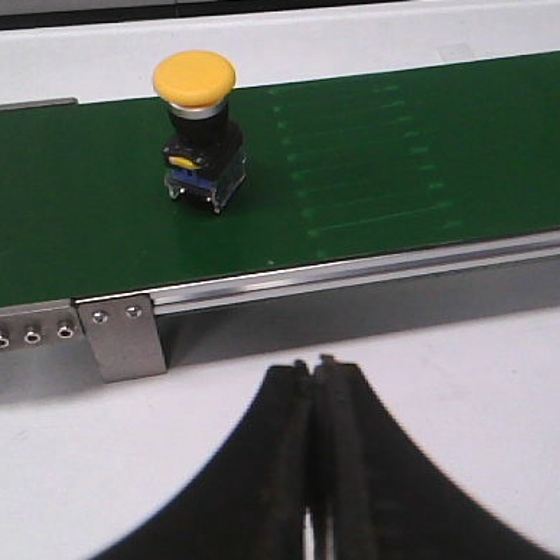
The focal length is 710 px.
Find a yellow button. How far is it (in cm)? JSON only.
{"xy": [192, 78], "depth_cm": 32.3}
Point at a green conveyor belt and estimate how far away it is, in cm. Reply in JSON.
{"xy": [52, 207], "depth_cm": 36.9}
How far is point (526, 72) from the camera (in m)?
0.46
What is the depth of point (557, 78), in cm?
45.2
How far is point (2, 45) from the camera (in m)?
0.58
